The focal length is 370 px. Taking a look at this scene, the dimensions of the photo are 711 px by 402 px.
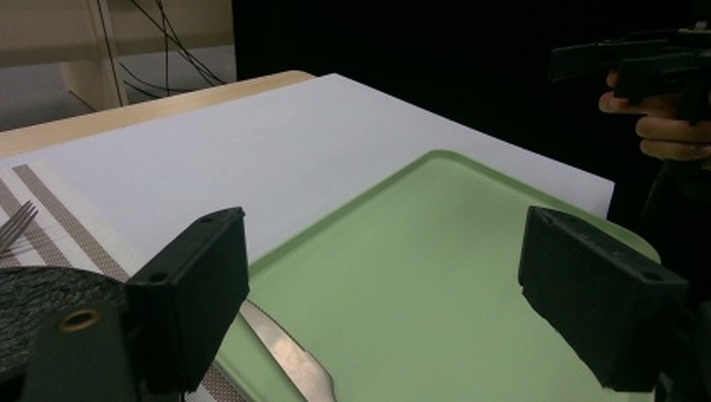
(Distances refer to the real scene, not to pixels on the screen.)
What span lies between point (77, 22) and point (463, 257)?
55.08 inches

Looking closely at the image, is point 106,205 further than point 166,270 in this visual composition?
Yes

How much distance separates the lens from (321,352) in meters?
0.24

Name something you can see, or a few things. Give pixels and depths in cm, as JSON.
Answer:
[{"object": "tray", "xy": [436, 243], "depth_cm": 35.4}, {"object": "knife", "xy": [287, 352], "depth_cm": 23.6}]

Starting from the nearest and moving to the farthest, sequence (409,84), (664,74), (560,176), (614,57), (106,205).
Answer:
(664,74), (614,57), (106,205), (560,176), (409,84)

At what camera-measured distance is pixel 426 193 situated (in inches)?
16.72

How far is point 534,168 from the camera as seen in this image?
53.6 centimetres

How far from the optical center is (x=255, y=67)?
4.683ft

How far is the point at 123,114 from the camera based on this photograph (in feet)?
1.62

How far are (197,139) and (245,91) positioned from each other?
0.744 ft

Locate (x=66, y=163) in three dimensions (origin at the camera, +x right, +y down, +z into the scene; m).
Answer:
(-0.290, -0.038, 0.362)

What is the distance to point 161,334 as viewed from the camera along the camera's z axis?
0.06 meters

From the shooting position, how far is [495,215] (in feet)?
1.34

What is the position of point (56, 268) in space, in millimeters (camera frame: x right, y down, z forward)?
(-194, 44, 234)

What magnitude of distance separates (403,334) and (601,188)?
0.42 m

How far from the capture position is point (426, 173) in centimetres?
45.8

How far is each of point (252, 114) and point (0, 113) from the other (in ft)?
4.67

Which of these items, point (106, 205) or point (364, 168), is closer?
point (106, 205)
